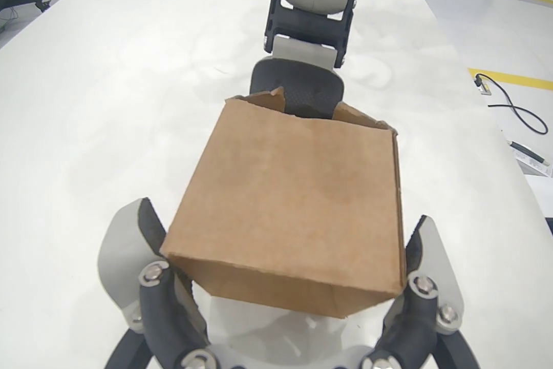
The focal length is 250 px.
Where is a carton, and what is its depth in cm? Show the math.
Pixel: (308, 168)
Edges: (186, 188), (402, 233)
Size in pixels = sqrt((402 - 186)^2 + (233 - 188)^2) = 221 px
Real size ≈ 8.1 cm
Depth = focal length * real size / size in pixels = 250 * 8.1 / 221 = 9.2 cm
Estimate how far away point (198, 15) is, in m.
0.319
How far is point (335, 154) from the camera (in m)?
0.104
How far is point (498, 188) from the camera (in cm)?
20.8
